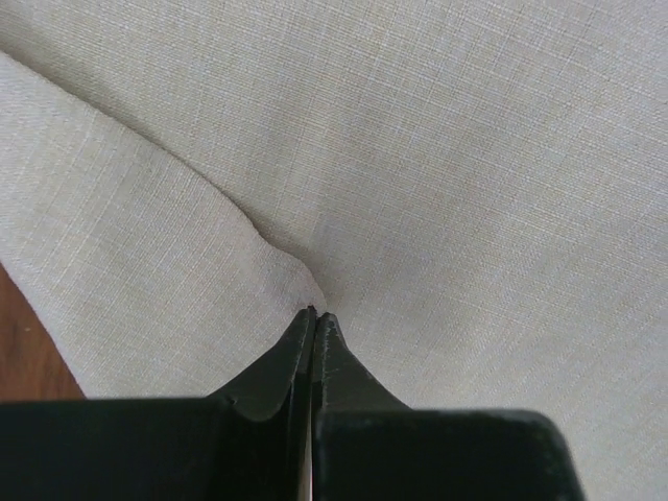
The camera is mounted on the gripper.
Do you think the spot at (x=217, y=61) or the spot at (x=251, y=301) is closer to the camera? Answer in a sentence. Pretty sure it's the spot at (x=217, y=61).
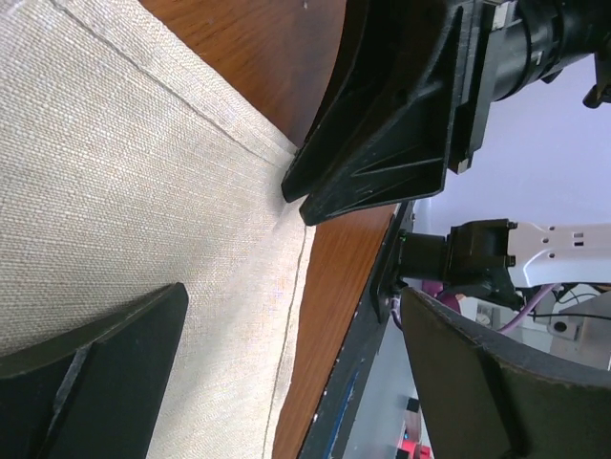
Do you think the spot at (x=303, y=173) or the spot at (x=488, y=94) is closer to the camera? Answer in a sentence. Pretty sure it's the spot at (x=488, y=94).
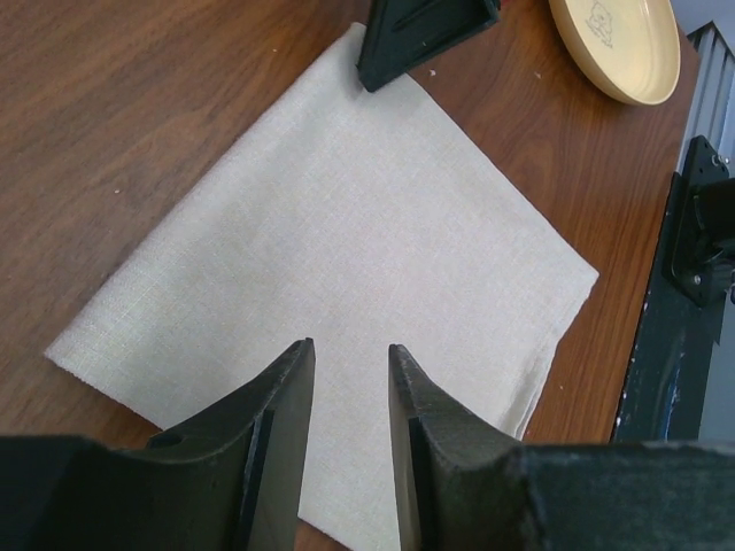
Do you think the spot at (x=384, y=167) or the spot at (x=98, y=109) is closer to the camera? Answer in a sentence. Pretty sure it's the spot at (x=98, y=109).
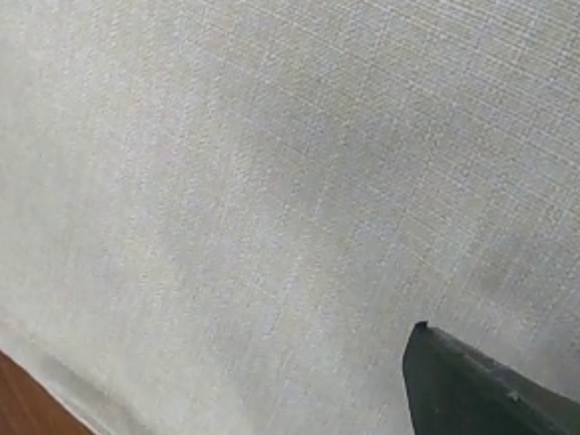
Do you think the spot at (x=475, y=232) or the spot at (x=142, y=402) is closer to the camera? Answer in a sentence. Pretty sure it's the spot at (x=475, y=232).
